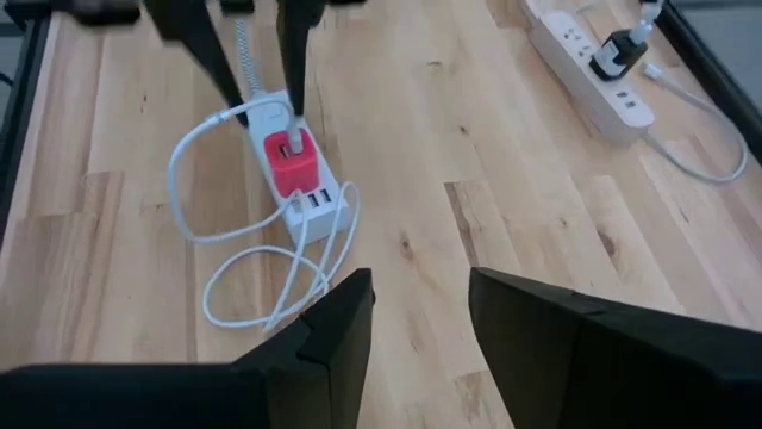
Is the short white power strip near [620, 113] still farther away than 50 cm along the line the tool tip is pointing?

Nope

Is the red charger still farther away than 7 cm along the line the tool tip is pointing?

Yep

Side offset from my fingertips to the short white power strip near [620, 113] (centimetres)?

22.8 cm right

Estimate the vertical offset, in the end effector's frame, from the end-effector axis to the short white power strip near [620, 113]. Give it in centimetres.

1.7 cm up

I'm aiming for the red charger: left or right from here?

Left

